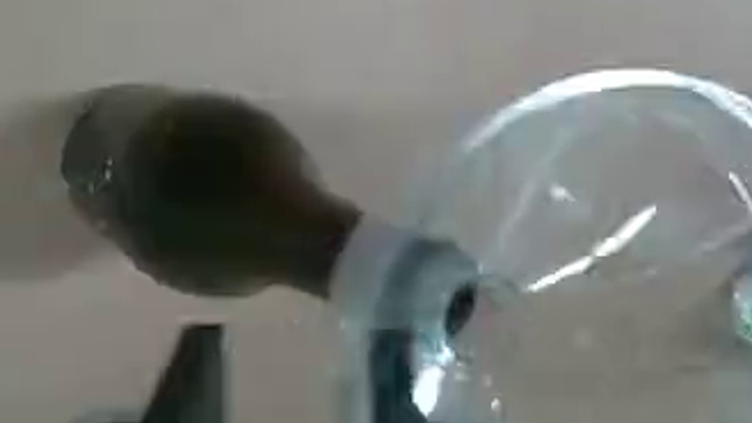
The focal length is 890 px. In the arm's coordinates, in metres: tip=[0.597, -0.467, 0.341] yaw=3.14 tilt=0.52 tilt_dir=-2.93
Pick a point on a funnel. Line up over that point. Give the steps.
Funnel: pixel (620, 211)
Where the gripper would land: (302, 373)
Error right in the image ≈ 0.140 m
Error up in the image ≈ 0.008 m
Image right, in the arm's axes = (cos(yaw), sin(yaw)) = (cos(3.14), sin(3.14)) = (-1.000, 0.002)
Image up, in the arm's axes = (-sin(yaw), cos(yaw)) = (-0.002, -1.000)
Move = error right × image right + error up × image up = 0.140 × (-1.000, 0.002) + 0.008 × (-0.002, -1.000) = (-0.140, -0.008) m
Goal = tip + move = (0.597, -0.467) + (-0.140, -0.008) = (0.457, -0.475) m
Distance to move = √((-0.140)² + (-0.008)²) = 0.140 m
Lined up before moving (within 0.02 m)? 0.140 ≥ 0.02, so no
